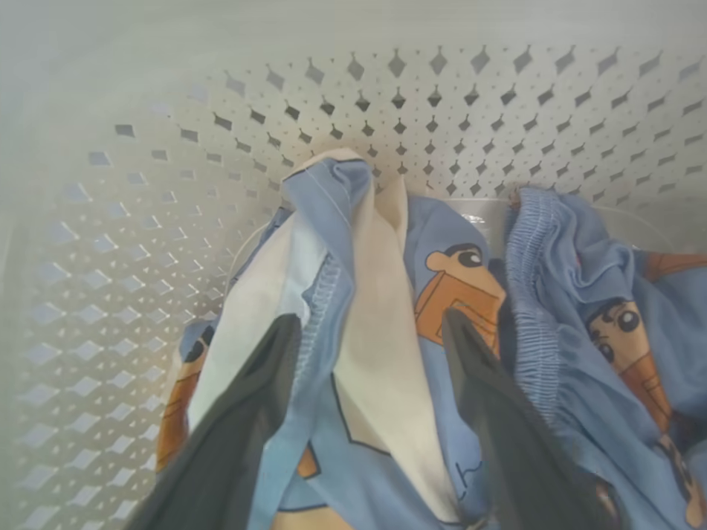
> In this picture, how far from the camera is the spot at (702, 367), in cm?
10.4cm
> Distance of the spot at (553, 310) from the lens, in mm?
127mm
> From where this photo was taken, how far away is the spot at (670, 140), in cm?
11.6cm
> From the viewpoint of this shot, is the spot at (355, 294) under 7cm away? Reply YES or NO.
NO
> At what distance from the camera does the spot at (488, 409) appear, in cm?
7.4cm
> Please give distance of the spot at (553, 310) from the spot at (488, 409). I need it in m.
0.070m
